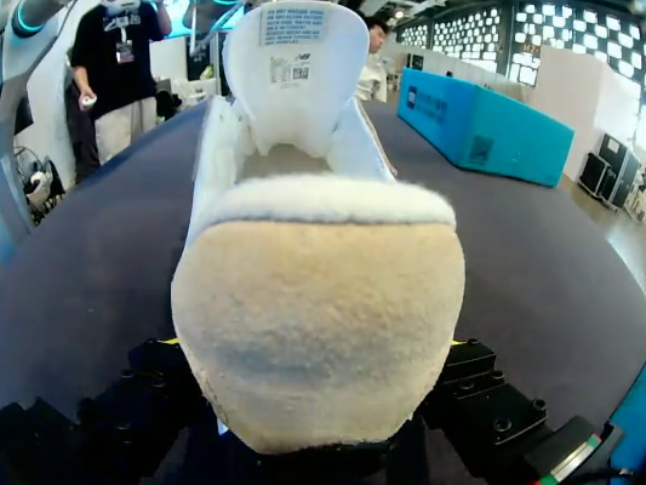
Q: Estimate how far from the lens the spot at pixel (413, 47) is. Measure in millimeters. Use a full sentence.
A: The camera is separated from the spot at pixel (413, 47) by 4662 millimeters.
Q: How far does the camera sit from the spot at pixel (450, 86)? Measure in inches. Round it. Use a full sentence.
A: Along the camera's viewing axis, the spot at pixel (450, 86) is 13 inches out.
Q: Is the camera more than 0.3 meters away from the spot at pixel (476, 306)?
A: no
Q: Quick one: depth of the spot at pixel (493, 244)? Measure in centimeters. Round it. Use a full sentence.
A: The spot at pixel (493, 244) has a depth from the camera of 22 centimeters.
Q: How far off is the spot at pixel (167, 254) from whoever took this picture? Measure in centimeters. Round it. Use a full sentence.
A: The depth of the spot at pixel (167, 254) is 18 centimeters.
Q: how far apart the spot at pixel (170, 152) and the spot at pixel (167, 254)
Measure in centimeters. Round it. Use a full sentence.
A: The estimated distance from the spot at pixel (167, 254) to the spot at pixel (170, 152) is 27 centimeters.
